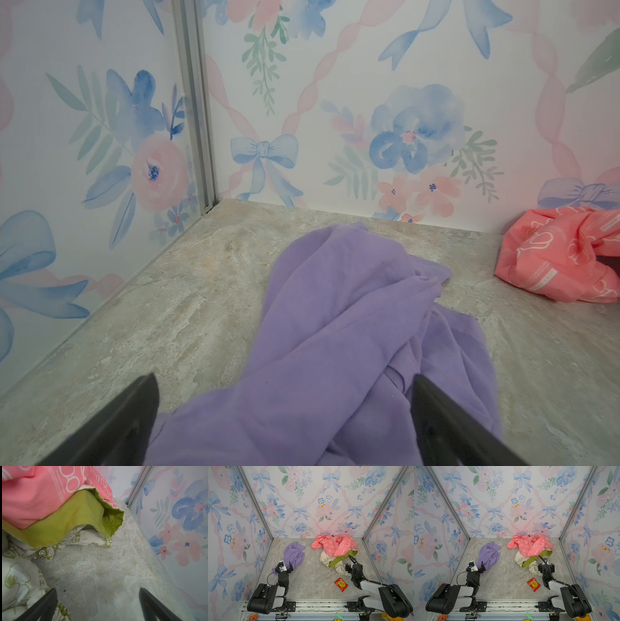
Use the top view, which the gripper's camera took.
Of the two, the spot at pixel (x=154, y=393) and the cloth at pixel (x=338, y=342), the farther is the cloth at pixel (x=338, y=342).
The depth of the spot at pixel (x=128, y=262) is 15 inches.
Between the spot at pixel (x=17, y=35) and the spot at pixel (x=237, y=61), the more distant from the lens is the spot at pixel (x=237, y=61).
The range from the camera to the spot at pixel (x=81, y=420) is 7 inches.
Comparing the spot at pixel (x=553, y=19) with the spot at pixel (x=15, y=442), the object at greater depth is the spot at pixel (x=553, y=19).
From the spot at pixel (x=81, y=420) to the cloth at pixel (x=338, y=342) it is 8 inches.
